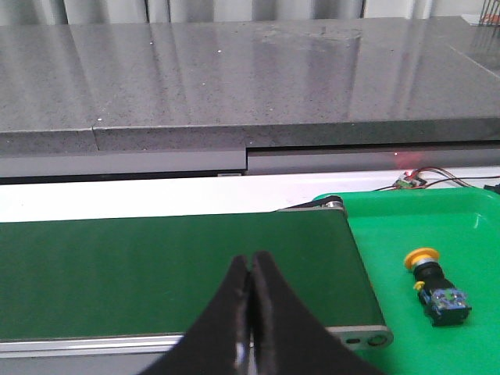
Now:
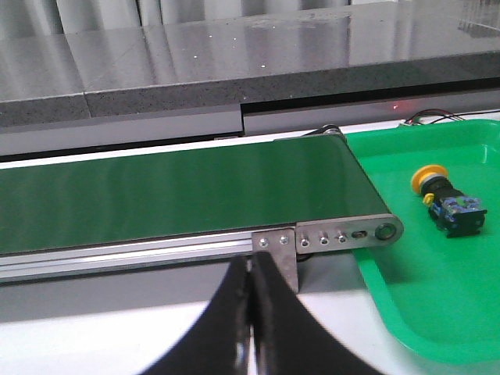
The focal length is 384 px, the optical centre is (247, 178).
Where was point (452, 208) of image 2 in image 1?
[440, 301]
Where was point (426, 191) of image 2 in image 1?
[418, 276]
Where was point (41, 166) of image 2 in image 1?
[51, 222]
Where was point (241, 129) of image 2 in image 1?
[245, 167]
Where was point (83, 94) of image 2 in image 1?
[91, 129]
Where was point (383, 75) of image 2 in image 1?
[387, 131]
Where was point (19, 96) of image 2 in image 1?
[27, 124]
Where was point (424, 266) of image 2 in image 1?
[408, 359]
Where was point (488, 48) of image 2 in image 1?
[493, 111]
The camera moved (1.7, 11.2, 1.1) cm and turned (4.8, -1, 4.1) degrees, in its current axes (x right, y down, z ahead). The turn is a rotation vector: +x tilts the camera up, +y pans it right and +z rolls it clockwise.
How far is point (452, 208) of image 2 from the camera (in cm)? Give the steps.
Match in image 1: (440, 301)
Lens distortion: small
With the camera's turn undone = (440, 301) rotated by (-4.8, 1, -4.1) degrees = (464, 324)
Parallax in y = 324 - 208 = 116 px
Pixels from centre = 324 - 178 = 146 px
Depth = (focal length * move down - pixels from centre * move ahead) / parallax = (384 * 11.2 - 146 * 1.1) / 116 = (4300.8 - 160.6) / 116 = 4140.2 / 116 = 35.7 cm
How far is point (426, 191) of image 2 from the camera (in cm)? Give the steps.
Match in image 1: (418, 276)
Lens distortion: small
With the camera's turn undone = (418, 276) rotated by (-4.8, 1, -4.1) degrees = (438, 299)
Parallax in y = 299 - 191 = 108 px
Pixels from centre = 299 - 178 = 121 px
Depth = (focal length * move down - pixels from centre * move ahead) / parallax = (384 * 11.2 - 121 * 1.1) / 108 = (4300.8 - 133.1) / 108 = 4167.7 / 108 = 38.6 cm
